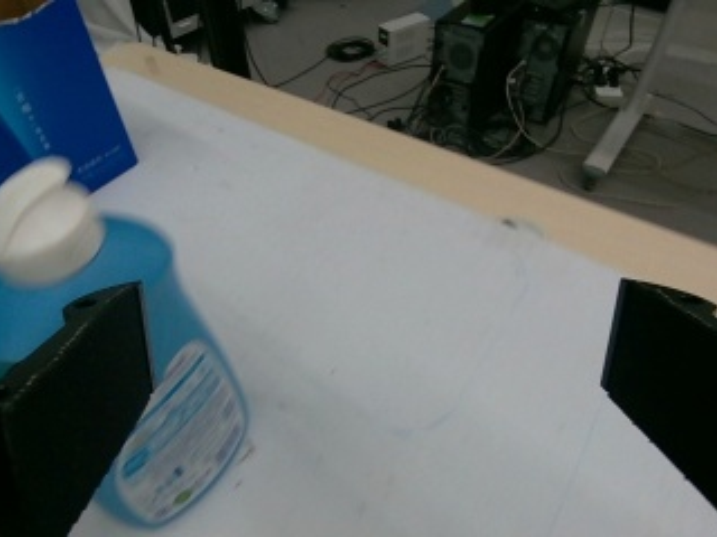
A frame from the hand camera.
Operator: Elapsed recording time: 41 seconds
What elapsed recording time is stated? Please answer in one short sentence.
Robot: The stated elapsed recording time is 41 seconds.
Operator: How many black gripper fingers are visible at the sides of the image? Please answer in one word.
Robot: Two
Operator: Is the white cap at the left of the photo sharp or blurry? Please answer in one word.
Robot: Blurry
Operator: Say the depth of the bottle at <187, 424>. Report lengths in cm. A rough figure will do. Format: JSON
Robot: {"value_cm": 22}
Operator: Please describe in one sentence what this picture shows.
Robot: The picture shows a white tabletop with a light wood-coloured edge, on which a blue bottle with a white cap stands near a blue box between two black gripper fingers, with computer equipment and tangled cables on the floor beyond.
